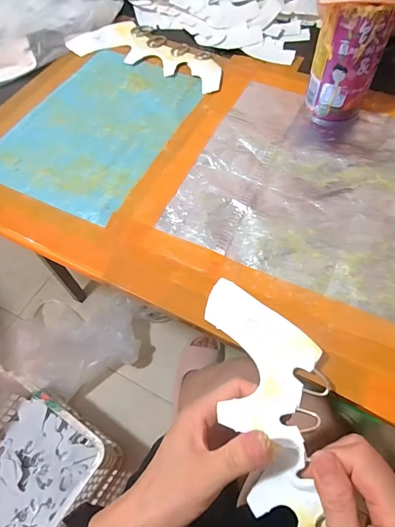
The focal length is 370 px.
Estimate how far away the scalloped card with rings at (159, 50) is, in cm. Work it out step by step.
Edge pixels: (67, 40), (220, 86)
True size ≈ 20.9 cm
Apparent size = √((220 - 67)² + (86 - 40)²) = 160 px
Distance = focal length × true size / apparent size = 370 × 20.9 / 160 = 48.3 cm
